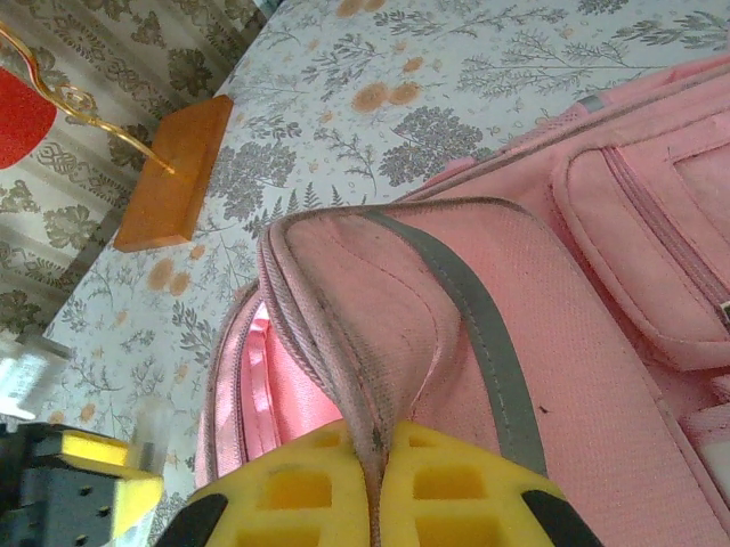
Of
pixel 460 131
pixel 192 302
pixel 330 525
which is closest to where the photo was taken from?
pixel 330 525

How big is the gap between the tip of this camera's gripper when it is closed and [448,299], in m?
0.060

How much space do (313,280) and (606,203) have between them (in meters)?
0.179

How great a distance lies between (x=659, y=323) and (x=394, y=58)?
39.0 cm

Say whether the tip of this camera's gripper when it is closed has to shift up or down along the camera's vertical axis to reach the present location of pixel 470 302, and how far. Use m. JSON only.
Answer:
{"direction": "up", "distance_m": 0.026}

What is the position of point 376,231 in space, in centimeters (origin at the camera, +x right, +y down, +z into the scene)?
(0.3, -1.3, 14.1)

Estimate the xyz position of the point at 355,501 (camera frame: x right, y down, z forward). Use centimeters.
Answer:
(-0.2, 3.2, 6.2)

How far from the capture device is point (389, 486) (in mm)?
65

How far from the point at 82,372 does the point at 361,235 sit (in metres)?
0.501

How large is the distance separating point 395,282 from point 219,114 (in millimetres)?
533

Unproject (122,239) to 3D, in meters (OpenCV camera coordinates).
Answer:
(-0.303, -0.041, 0.545)

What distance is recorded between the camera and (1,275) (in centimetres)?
57.8

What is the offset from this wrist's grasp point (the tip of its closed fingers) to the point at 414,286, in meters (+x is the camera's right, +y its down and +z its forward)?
(0.012, -0.032, 0.035)

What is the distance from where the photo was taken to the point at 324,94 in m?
0.508

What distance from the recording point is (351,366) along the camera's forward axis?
0.084 m

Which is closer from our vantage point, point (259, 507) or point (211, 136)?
point (259, 507)

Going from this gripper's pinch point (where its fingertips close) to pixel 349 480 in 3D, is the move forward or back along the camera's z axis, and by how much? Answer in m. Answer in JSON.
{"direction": "back", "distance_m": 0.026}

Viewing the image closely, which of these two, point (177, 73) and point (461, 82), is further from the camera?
point (177, 73)

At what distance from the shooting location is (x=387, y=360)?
3.68 inches

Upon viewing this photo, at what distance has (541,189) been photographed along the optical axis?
0.757 feet

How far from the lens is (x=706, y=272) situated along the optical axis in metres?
0.197

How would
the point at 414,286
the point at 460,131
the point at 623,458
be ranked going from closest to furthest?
the point at 414,286
the point at 623,458
the point at 460,131

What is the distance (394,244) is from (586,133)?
15.2cm

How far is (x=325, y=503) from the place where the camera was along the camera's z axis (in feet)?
0.234

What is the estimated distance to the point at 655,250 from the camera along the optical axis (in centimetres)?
20.8

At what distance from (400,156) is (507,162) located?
7.32 inches

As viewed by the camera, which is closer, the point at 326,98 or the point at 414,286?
the point at 414,286
